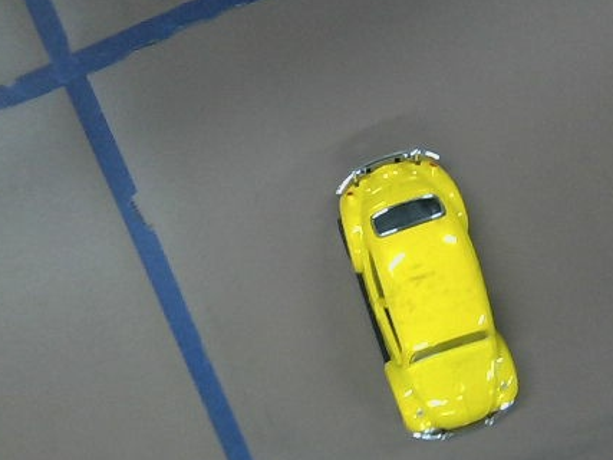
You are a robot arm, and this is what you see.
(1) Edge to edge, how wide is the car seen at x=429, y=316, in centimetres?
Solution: roughly 4.4 centimetres
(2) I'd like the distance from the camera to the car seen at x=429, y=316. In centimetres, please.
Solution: roughly 24.3 centimetres
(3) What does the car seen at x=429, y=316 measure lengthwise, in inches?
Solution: roughly 4.3 inches
